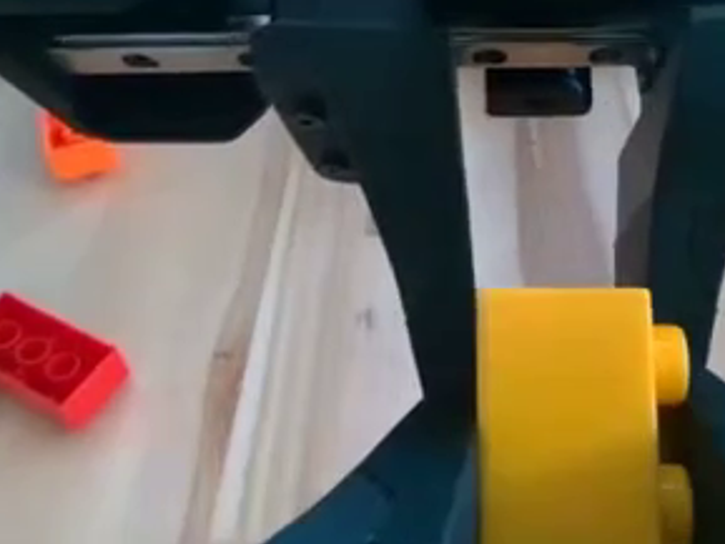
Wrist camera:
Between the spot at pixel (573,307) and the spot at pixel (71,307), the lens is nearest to the spot at pixel (573,307).
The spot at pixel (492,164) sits 0.436m from the camera.
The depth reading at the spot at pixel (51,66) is 0.140m.
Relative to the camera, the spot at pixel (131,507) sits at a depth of 0.327m.
